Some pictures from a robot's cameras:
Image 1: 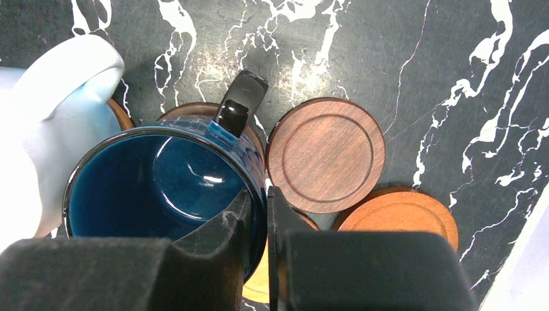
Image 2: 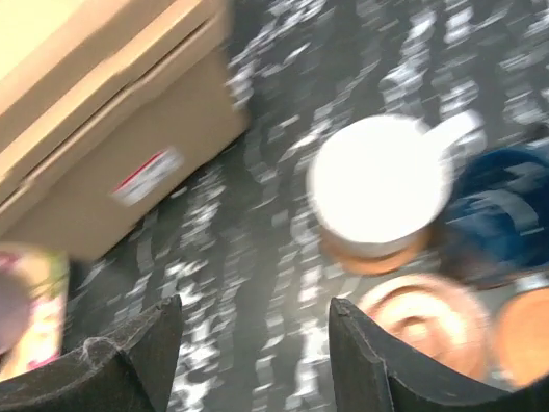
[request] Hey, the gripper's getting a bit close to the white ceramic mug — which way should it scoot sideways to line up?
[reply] Right.
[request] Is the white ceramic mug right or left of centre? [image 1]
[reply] Left.
